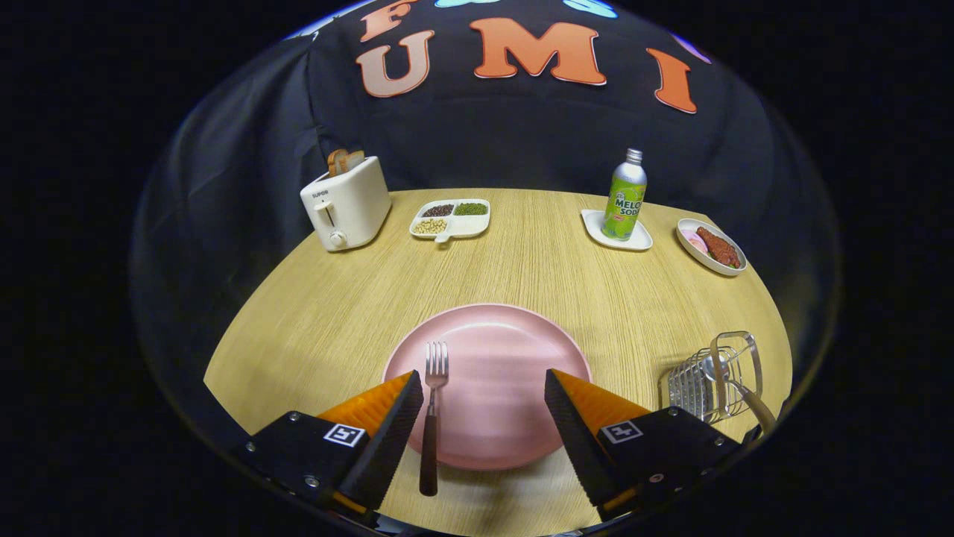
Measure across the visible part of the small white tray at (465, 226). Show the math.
Actual size ≈ 16.0 cm
Opposite edges: (410, 224), (489, 217)
Apparent size = √((489 - 410)² + (224 - 217)²) = 79 px
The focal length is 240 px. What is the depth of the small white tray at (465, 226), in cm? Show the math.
Depth = focal length · actual size / apparent size = 240 · 16.0 / 79 = 48.6 cm
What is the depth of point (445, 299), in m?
0.32
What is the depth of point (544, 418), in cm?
18.7
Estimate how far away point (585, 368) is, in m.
0.20
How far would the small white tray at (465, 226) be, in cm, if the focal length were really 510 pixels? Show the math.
Depth = focal length · actual size / apparent size = 510 · 16.0 / 79 = 103.3 cm
